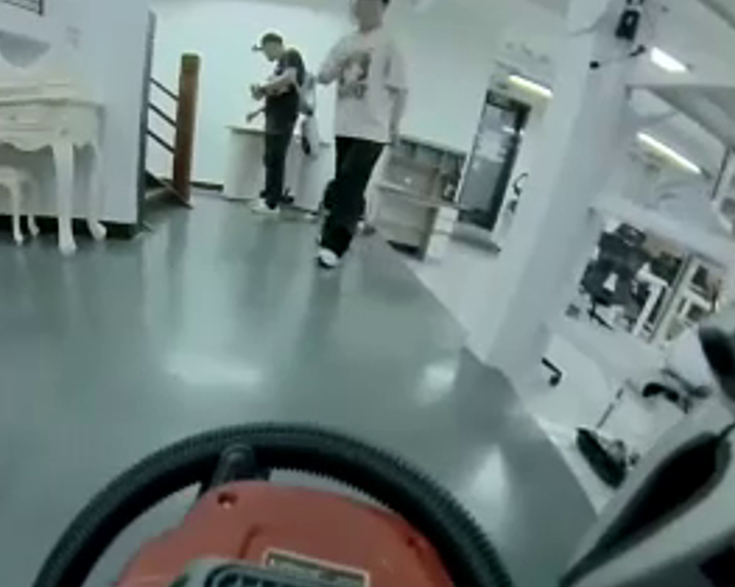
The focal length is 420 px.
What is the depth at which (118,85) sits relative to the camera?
2.09 meters

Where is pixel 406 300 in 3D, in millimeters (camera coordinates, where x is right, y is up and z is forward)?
(210, -36, 2373)

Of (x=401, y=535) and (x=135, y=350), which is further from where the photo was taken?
(x=135, y=350)

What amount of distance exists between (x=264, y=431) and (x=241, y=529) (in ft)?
0.31

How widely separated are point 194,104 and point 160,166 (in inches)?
29.39

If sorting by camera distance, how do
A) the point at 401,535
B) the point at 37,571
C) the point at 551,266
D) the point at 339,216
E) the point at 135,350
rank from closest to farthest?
the point at 401,535 < the point at 37,571 < the point at 135,350 < the point at 551,266 < the point at 339,216

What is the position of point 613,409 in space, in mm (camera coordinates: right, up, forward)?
(1132, -455, 1848)

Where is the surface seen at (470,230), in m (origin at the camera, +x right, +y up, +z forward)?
(1.775, 1.098, 7.734)

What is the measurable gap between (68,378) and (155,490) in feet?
3.05

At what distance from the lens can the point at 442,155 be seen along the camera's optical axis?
205.29 inches

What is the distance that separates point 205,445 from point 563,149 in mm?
1612

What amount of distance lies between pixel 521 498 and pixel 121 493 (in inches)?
40.90

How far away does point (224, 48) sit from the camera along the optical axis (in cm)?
441.7

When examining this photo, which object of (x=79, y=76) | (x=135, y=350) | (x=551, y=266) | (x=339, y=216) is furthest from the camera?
(x=339, y=216)

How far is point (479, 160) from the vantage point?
751.4 centimetres

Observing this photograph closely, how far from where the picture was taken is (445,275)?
15.254ft

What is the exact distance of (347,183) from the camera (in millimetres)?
2918

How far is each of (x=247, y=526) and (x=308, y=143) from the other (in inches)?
180.86

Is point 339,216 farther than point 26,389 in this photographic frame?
Yes

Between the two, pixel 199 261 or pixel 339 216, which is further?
pixel 339 216

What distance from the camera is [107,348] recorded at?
1121 millimetres

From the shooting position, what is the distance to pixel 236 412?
1.01 m

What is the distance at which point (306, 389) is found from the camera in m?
1.21
